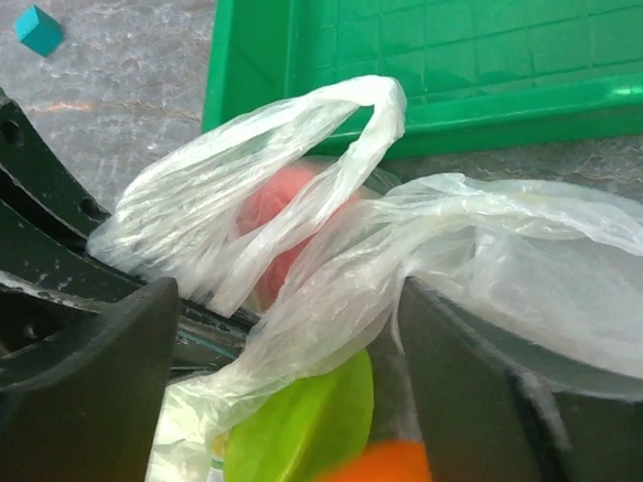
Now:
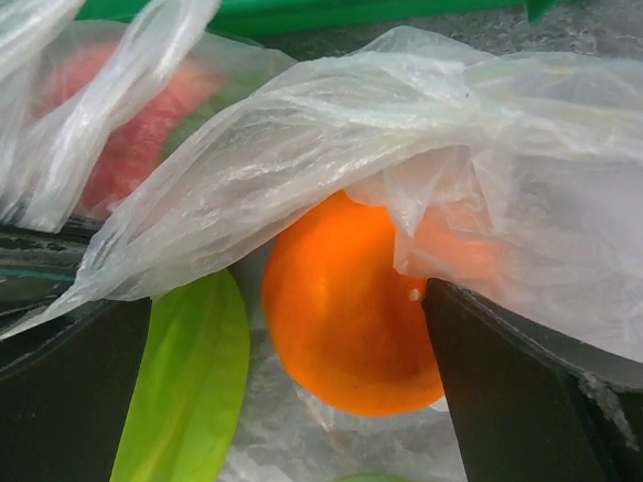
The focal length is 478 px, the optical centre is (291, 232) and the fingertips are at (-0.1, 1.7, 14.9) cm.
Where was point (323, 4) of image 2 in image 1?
[458, 132]
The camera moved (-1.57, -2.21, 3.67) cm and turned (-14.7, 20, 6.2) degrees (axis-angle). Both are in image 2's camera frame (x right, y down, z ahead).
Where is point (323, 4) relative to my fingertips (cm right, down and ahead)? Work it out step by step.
Same point in image 1: (458, 132)
Lens distortion: small
With the camera's turn undone = (458, 132) rotated by (14.7, -20, -6.2) degrees = (272, -7)
Disparity in x = 272 - 323 = -51 px
Pixels from centre = 272 - 291 = -19 px
Depth = (focal length × move right - pixels from centre × move ahead) / disparity = (478 × (-1.57) - (-19) × 3.67) / (-51) = (-750.46 - (-69.73)) / (-51) = -680.73 / (-51) = 13.3 cm
Right of the camera = (x - centre x) × depth / focal length = (323 - 291) × 13.3 / 478 = 0.9 cm
Down from the camera = (y - centre y) × depth / focal length = (4 - 232) × 13.3 / 478 = -6.3 cm
From the fingertips = (right, down, depth) - fingertips = (0.9, -6.3, 13.3) - (-0.1, 1.7, 14.9) = (1.0, -8.0, -1.6) cm
Between the fingers? no
